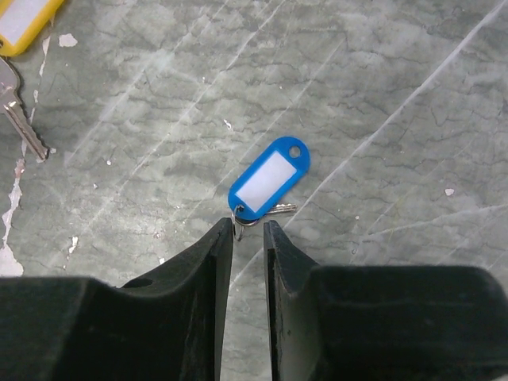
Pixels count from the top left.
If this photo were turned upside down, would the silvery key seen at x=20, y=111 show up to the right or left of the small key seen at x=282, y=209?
right
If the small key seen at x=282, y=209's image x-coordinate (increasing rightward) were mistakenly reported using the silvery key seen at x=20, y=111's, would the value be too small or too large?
too small
